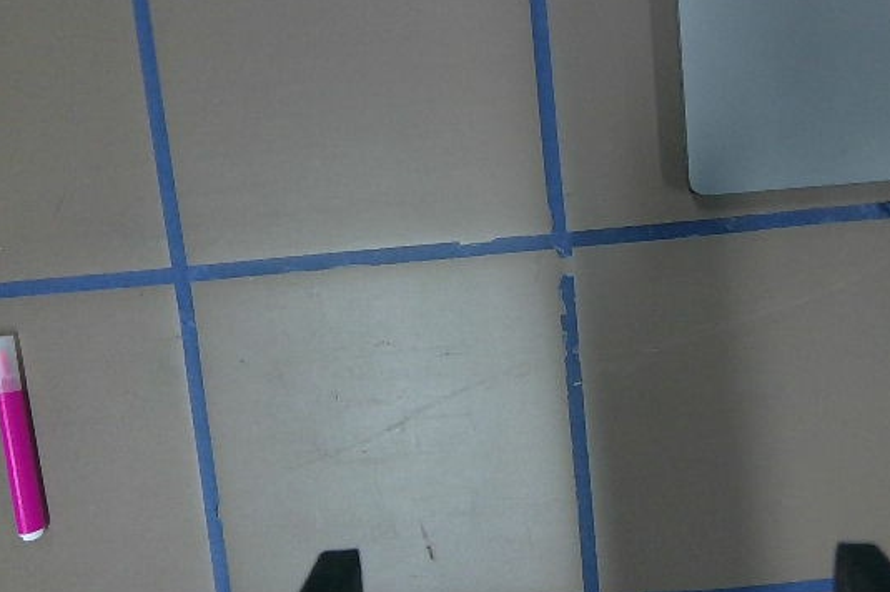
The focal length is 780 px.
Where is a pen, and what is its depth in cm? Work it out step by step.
Pixel: (17, 431)
Endpoints: (0, 336), (35, 539)
Size in pixels = √((35 − 0)² + (539 − 336)²) = 206 px
True size ≈ 13.5 cm
Depth = focal length × true size ÷ size in pixels = 780 × 13.5 ÷ 206 = 51.1 cm
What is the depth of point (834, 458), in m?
0.501
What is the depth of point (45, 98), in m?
0.474
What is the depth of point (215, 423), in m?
0.505
